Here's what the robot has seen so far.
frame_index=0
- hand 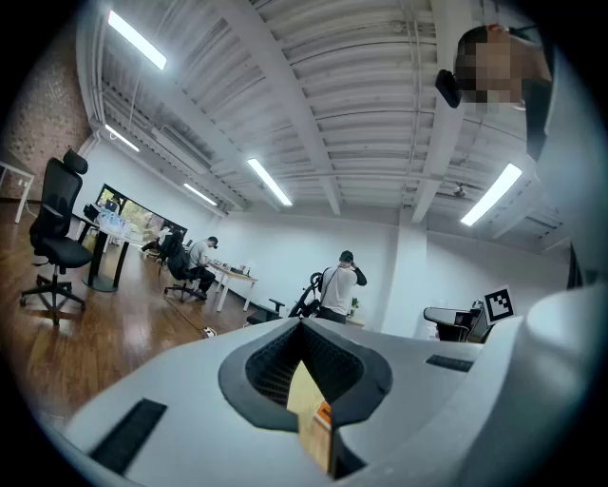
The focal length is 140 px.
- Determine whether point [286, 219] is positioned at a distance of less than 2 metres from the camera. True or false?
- false
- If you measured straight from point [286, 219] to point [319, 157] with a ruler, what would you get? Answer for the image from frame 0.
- about 2.01 metres
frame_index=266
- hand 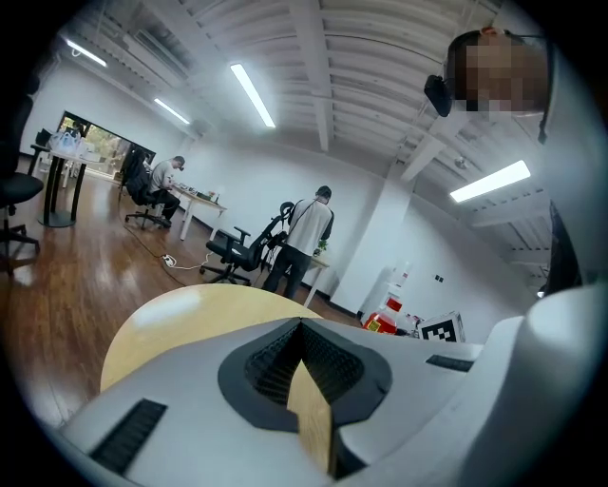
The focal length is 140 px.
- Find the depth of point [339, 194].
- about 2.48 metres
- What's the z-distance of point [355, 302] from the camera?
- about 2.31 metres
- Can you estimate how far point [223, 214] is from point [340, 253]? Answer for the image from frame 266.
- about 2.63 metres
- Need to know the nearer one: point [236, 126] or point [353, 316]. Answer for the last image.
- point [353, 316]
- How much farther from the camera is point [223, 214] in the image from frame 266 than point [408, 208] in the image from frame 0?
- 0.63 metres
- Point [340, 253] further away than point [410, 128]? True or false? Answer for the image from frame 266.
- true
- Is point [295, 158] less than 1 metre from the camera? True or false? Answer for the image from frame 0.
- false
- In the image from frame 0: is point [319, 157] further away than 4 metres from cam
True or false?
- false
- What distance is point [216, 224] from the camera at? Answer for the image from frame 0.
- about 4.88 metres
